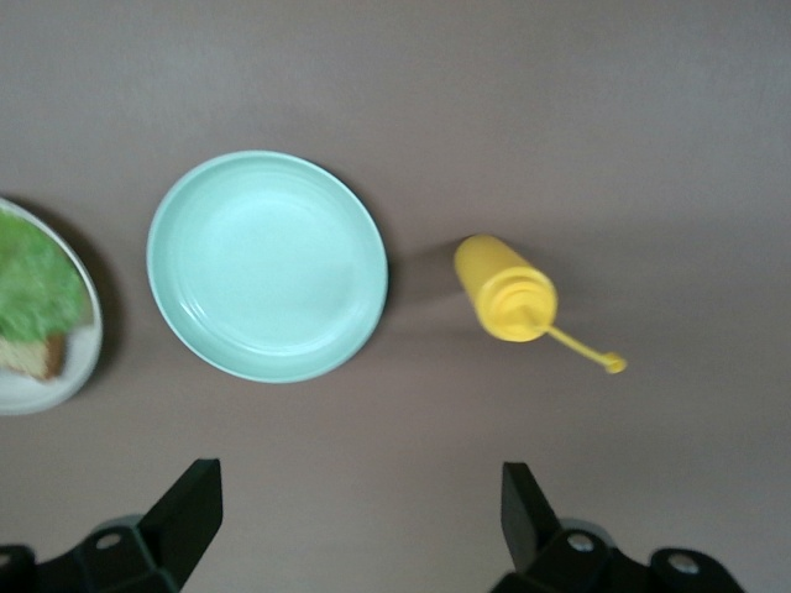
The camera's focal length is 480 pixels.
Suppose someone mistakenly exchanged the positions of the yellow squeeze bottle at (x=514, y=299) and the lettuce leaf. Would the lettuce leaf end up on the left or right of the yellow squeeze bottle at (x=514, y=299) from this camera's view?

Right.

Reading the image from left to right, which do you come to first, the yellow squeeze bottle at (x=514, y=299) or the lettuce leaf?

The lettuce leaf.

